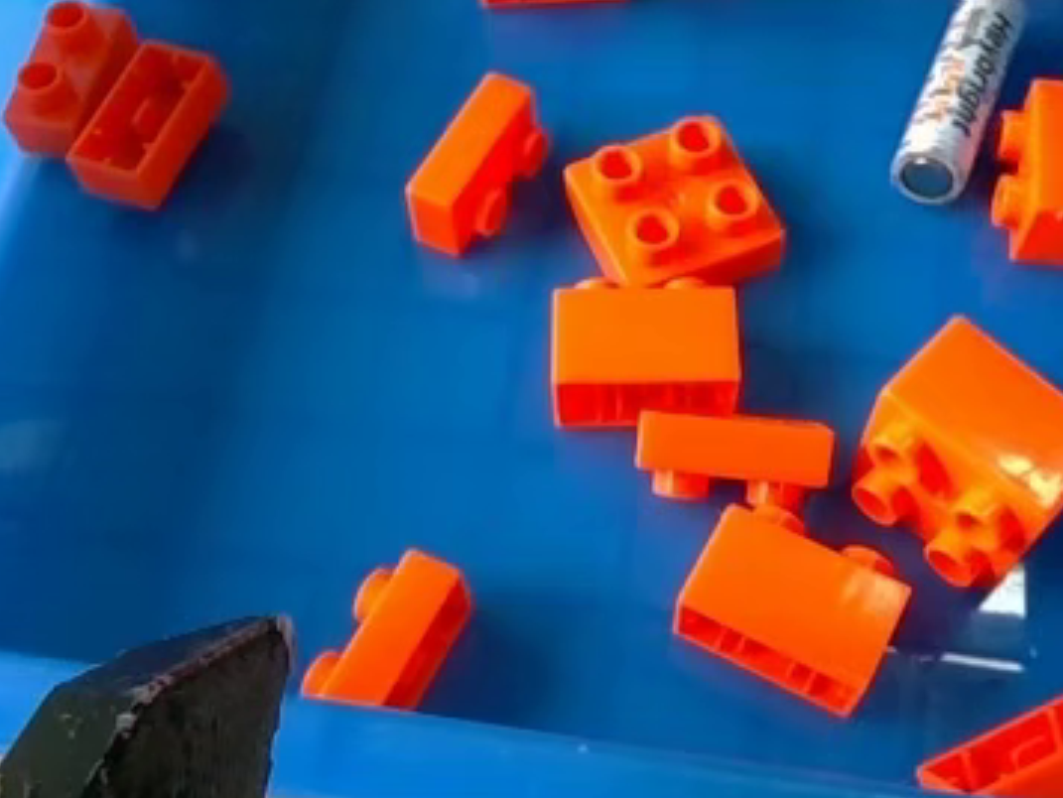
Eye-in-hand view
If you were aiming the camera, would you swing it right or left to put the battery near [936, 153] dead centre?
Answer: Right.
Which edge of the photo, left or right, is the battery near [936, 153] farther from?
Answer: Left.
